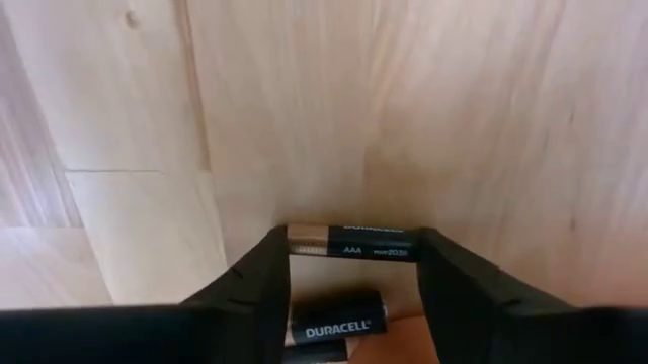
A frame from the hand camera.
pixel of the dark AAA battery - <348, 246>
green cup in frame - no
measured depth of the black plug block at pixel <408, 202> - no black plug block visible
